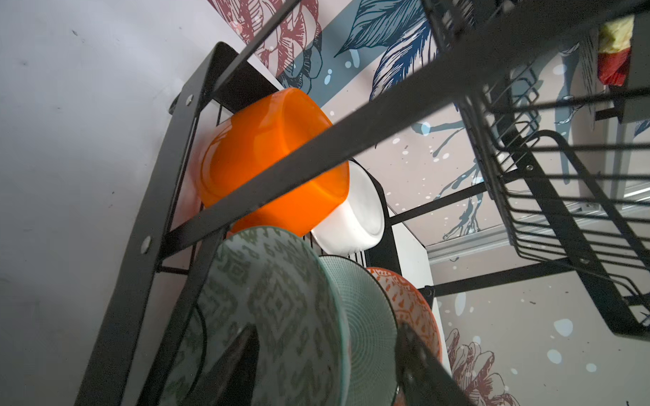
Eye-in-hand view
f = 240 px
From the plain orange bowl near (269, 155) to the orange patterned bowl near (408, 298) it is 16.8 centimetres.
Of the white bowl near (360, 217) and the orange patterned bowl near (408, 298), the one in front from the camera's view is the orange patterned bowl.
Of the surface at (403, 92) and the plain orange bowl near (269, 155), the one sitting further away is the plain orange bowl near (269, 155).
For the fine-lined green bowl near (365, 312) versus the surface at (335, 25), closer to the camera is the fine-lined green bowl near (365, 312).
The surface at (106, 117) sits 17.0 centimetres from the camera.
